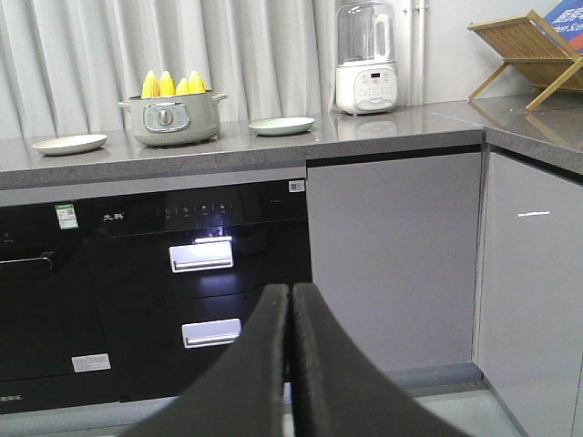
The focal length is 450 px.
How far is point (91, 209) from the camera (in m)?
1.170
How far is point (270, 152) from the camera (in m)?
1.142
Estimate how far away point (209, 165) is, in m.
1.140
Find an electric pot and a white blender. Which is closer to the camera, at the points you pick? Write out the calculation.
Electric pot: pixel (183, 118), depth ≈ 120.7 cm
White blender: pixel (367, 66), depth ≈ 153.1 cm
Depths: 120.7 < 153.1
Closer to the camera: electric pot
